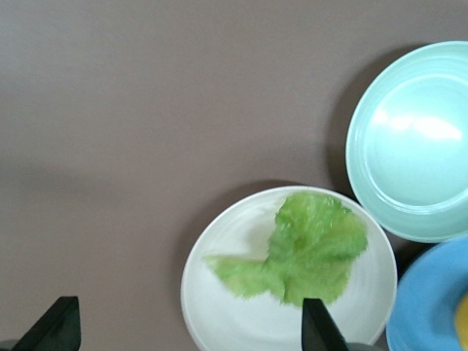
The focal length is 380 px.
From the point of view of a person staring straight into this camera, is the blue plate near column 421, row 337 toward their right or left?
Left.
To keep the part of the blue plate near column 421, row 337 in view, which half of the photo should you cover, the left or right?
Left.
